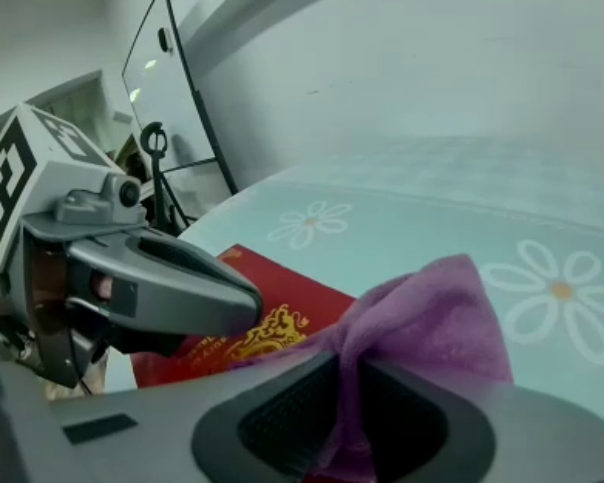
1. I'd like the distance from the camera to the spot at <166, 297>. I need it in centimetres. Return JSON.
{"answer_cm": 10.7}
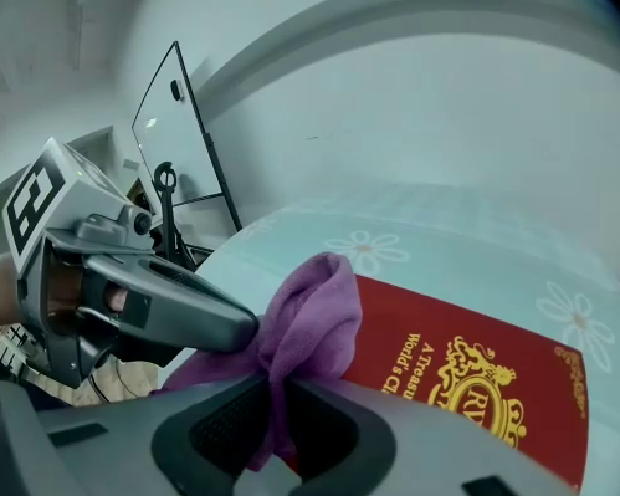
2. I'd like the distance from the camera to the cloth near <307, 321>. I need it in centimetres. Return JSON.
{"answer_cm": 10.2}
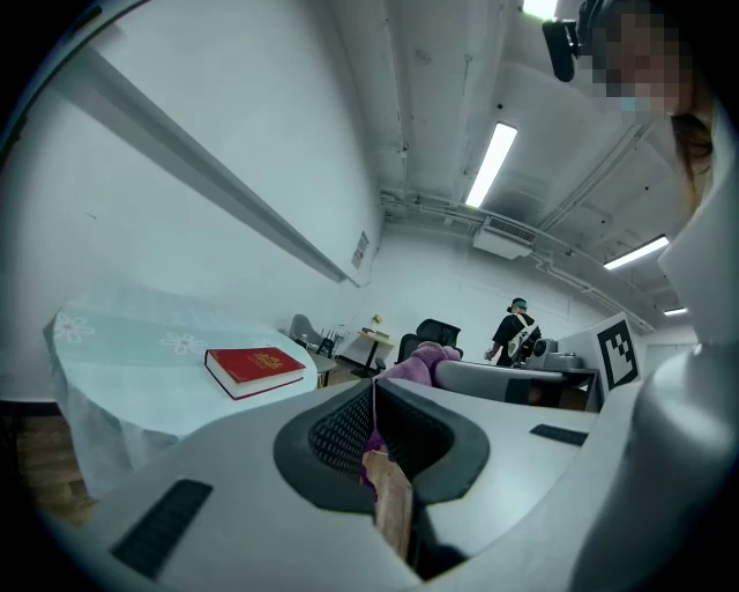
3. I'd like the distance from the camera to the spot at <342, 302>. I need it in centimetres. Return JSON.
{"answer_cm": 291.0}
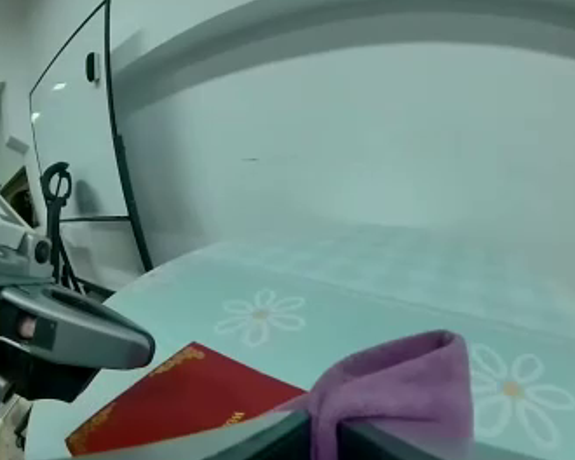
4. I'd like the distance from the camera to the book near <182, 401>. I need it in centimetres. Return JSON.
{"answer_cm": 20.0}
